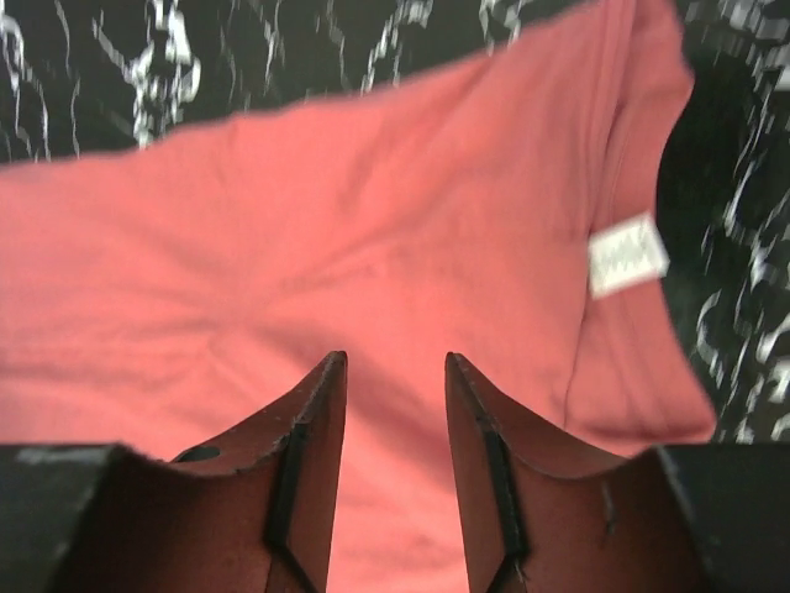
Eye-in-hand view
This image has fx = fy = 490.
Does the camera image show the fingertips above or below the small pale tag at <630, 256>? Below.
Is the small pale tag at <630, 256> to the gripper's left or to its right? Right.
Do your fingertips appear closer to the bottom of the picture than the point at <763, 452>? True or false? False.
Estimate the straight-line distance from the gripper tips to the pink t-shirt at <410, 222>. 4.6 in.
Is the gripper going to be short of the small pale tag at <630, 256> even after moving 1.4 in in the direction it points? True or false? True.
